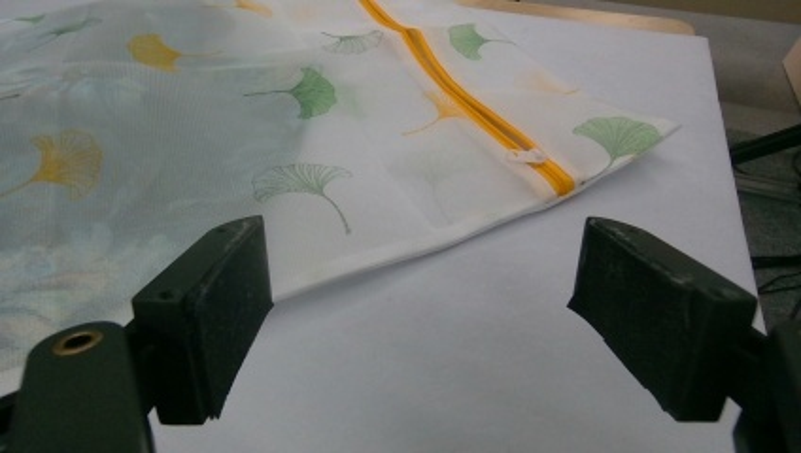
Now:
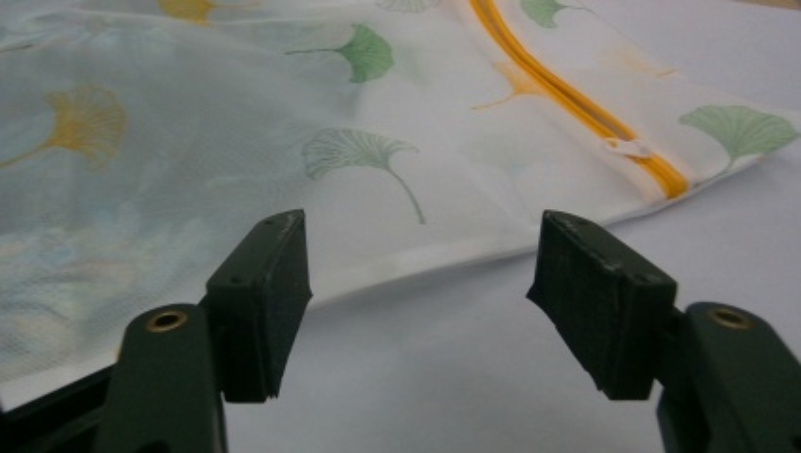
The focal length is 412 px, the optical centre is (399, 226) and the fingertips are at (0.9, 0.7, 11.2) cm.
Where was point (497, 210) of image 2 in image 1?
[416, 217]
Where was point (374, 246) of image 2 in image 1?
[308, 256]
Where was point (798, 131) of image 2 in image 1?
[662, 134]
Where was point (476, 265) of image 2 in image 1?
[393, 264]
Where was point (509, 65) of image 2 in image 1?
[437, 93]
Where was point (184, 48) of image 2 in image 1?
[151, 93]
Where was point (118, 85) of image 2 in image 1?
[94, 127]
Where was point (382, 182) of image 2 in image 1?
[318, 202]
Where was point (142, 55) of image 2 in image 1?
[114, 101]
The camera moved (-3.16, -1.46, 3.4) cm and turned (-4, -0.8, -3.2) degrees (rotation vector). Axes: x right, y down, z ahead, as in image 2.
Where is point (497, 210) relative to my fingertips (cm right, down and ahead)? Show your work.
In image 1: (416, 217)
Lens distortion: small
Without the rotation = (416, 217) rotated by (4, 0.8, 3.2) degrees = (423, 189)
Parallax in x = 423 - 497 = -74 px
Pixels from centre = 423 - 399 = 24 px
Depth = (focal length × move right - pixels from centre × move ahead) / parallax = (412 × (-3.16) - 24 × 3.4) / (-74) = (-1301.92 - 81.6) / (-74) = -1383.52 / (-74) = 18.7 cm
Right of the camera = (x - centre x) × depth / focal length = (497 - 399) × 18.7 / 412 = 4.4 cm
Down from the camera = (y - centre y) × depth / focal length = (210 - 226) × 18.7 / 412 = -0.7 cm
From the fingertips = (right, down, depth) - fingertips = (4.4, -0.7, 18.7) - (0.9, 0.7, 11.2) = (3.5, -1.4, 7.5) cm
Would the fingertips close on that exact spot? no
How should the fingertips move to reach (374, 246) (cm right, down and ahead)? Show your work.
In image 1: (308, 256)
Lens distortion: small
Without the rotation = (308, 256) rotated by (4, 0.8, 3.2) degrees = (313, 222)
Parallax in x = 313 - 374 = -61 px
Pixels from centre = 313 - 399 = -86 px
Depth = (focal length × move right - pixels from centre × move ahead) / parallax = (412 × (-3.16) - (-86) × 3.4) / (-61) = (-1301.92 - (-292.4)) / (-61) = -1009.52 / (-61) = 16.5 cm
Right of the camera = (x - centre x) × depth / focal length = (374 - 399) × 16.5 / 412 = -1.0 cm
Down from the camera = (y - centre y) × depth / focal length = (246 - 226) × 16.5 / 412 = 0.8 cm
From the fingertips = (right, down, depth) - fingertips = (-1.0, 0.8, 16.5) - (0.9, 0.7, 11.2) = (-1.9, 0.1, 5.3) cm
Would the fingertips close on that exact spot? no
